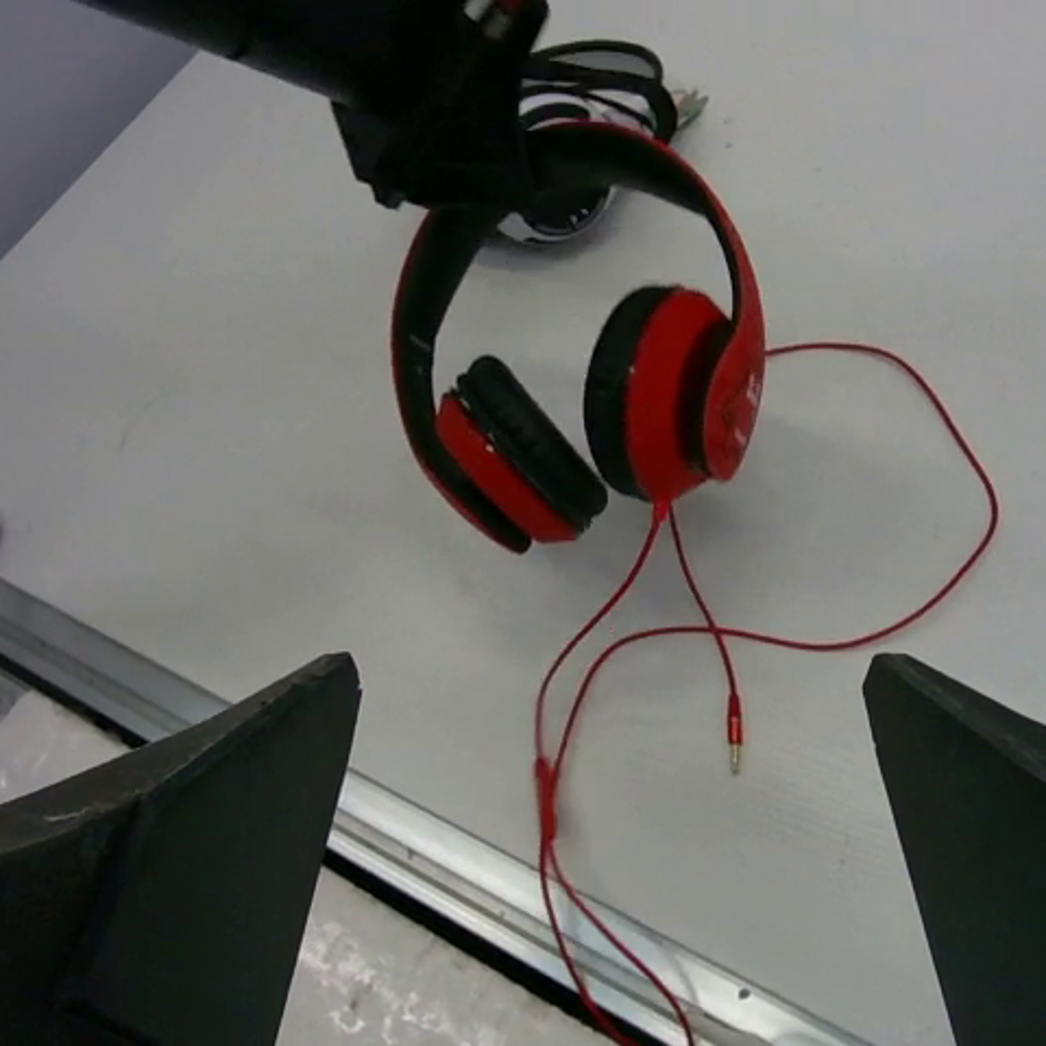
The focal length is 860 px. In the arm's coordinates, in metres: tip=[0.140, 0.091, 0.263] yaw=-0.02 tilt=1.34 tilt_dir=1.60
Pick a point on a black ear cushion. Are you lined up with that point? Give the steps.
Black ear cushion: pixel (495, 402)
Going straight down, the gripper lands at: (741, 864)
Error right in the image ≈ -0.070 m
Error up in the image ≈ 0.154 m
Image right, in the arm's axes = (cos(yaw), sin(yaw)) = (cos(-0.02), sin(-0.02)) = (1.000, -0.020)
Image up, in the arm's axes = (-sin(yaw), cos(yaw)) = (0.020, 1.000)
Move = error right × image right + error up × image up = -0.070 × (1.000, -0.020) + 0.154 × (0.020, 1.000) = (-0.067, 0.155) m
Goal = tip + move = (0.140, 0.091) + (-0.067, 0.155) = (0.073, 0.246) m
Length of the move = √((-0.067)² + 0.155²) = 0.169 m
Lined up (within 0.02 m)? 0.169 ≥ 0.02, so no
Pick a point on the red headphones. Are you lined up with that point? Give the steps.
Red headphones: pixel (676, 371)
Going straight down, the gripper lands at: (741, 864)
Error right in the image ≈ 0.001 m
Error up in the image ≈ 0.157 m
Image right, in the arm's axes = (cos(yaw), sin(yaw)) = (cos(-0.02), sin(-0.02)) = (1.000, -0.020)
Image up, in the arm's axes = (-sin(yaw), cos(yaw)) = (0.020, 1.000)
Move = error right × image right + error up × image up = 0.001 × (1.000, -0.020) + 0.157 × (0.020, 1.000) = (0.004, 0.157) m
Goal = tip + move = (0.140, 0.091) + (0.004, 0.157) = (0.144, 0.248) m
Length of the move = √(0.004² + 0.157²) = 0.157 m
Lined up (within 0.02 m)? 0.157 ≥ 0.02, so no
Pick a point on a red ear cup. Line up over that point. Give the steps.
Red ear cup: pixel (506, 445)
Going straight down, the gripper lands at: (741, 864)
Error right in the image ≈ -0.066 m
Error up in the image ≈ 0.136 m
Image right, in the arm's axes = (cos(yaw), sin(yaw)) = (cos(-0.02), sin(-0.02)) = (1.000, -0.020)
Image up, in the arm's axes = (-sin(yaw), cos(yaw)) = (0.020, 1.000)
Move = error right × image right + error up × image up = -0.066 × (1.000, -0.020) + 0.136 × (0.020, 1.000) = (-0.063, 0.137) m
Goal = tip + move = (0.140, 0.091) + (-0.063, 0.137) = (0.077, 0.228) m
Length of the move = √((-0.063)² + 0.137²) = 0.151 m
Lined up before moving (within 0.02 m)? 0.151 ≥ 0.02, so no
